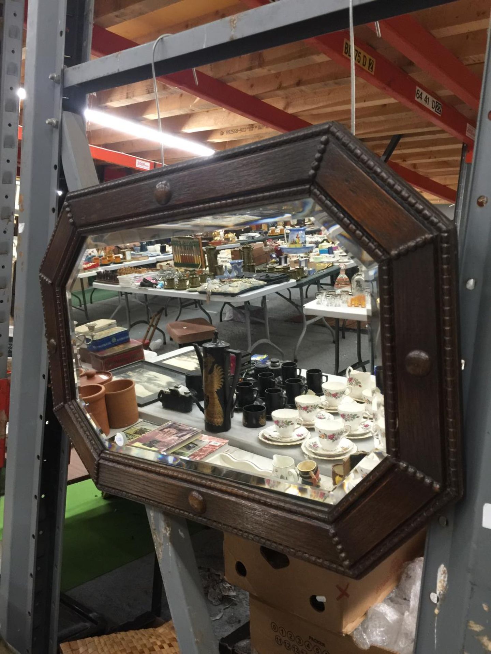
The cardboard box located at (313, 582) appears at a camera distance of 1.66 m.
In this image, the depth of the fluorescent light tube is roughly 4.71 m.
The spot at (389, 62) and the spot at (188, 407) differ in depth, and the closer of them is the spot at (188, 407).
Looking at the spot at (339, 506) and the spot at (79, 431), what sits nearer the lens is the spot at (339, 506).
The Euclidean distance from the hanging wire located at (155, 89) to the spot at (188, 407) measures 0.68 m.
